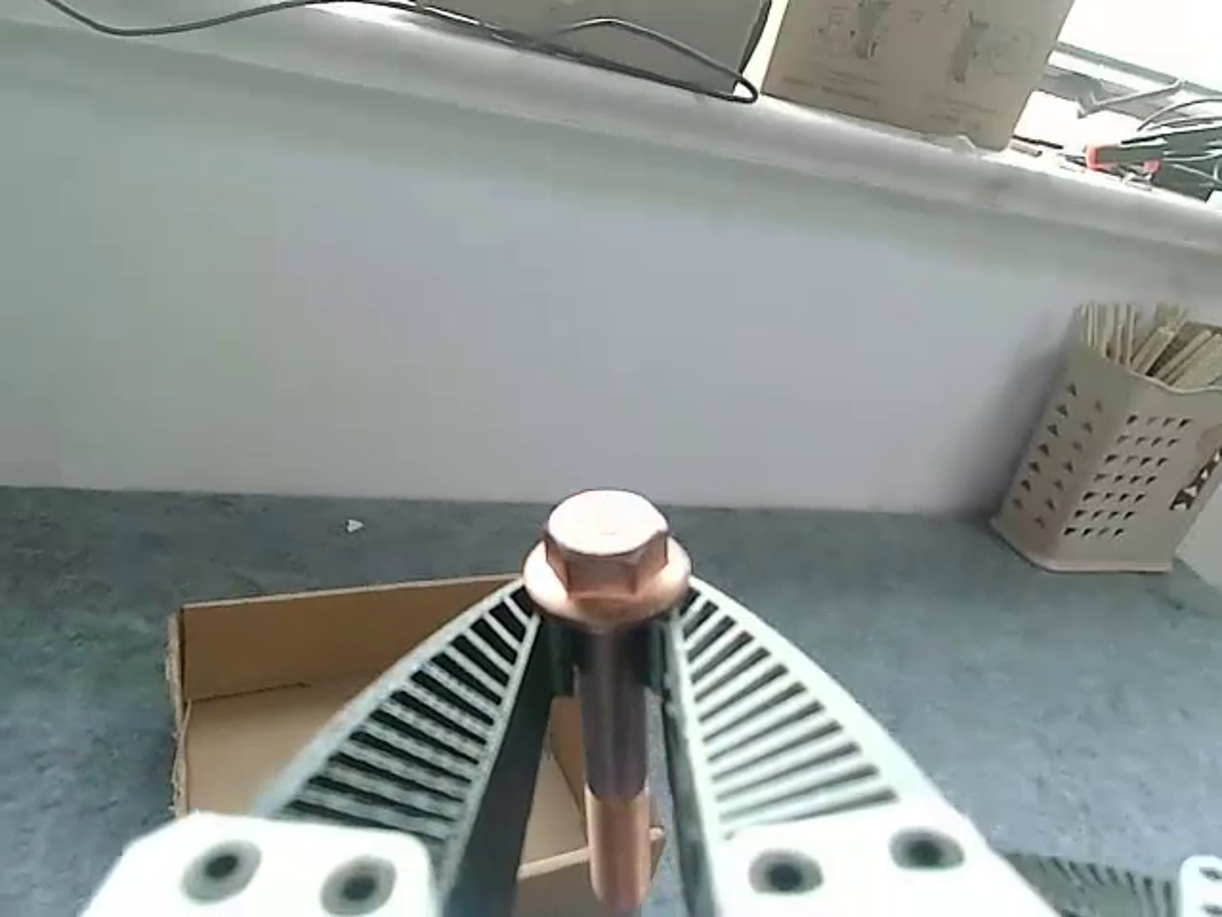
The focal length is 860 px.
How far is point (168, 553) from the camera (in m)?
0.451
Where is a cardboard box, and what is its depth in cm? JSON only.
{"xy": [919, 65], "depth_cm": 49.1}
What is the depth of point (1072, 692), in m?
0.523
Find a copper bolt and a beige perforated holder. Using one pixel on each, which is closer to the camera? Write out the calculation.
Copper bolt: pixel (608, 568), depth ~ 11.6 cm
Beige perforated holder: pixel (1117, 472), depth ~ 61.4 cm
Comparison: 11.6 < 61.4
Answer: copper bolt
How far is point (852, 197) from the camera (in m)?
0.528
